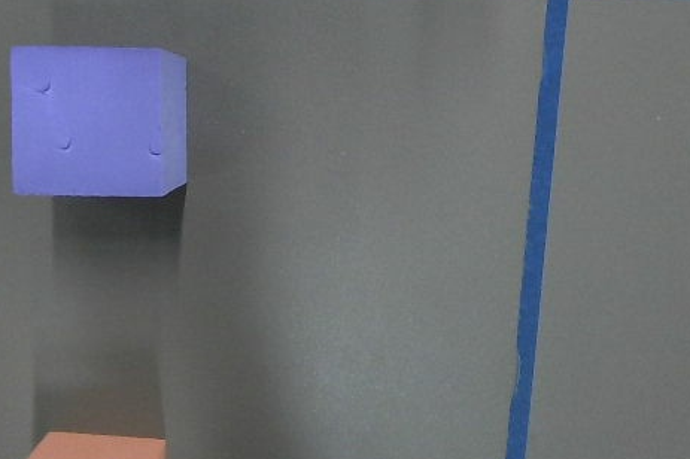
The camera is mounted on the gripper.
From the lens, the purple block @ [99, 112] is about 27.7 centimeters away.
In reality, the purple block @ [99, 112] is 7.4 centimeters wide.
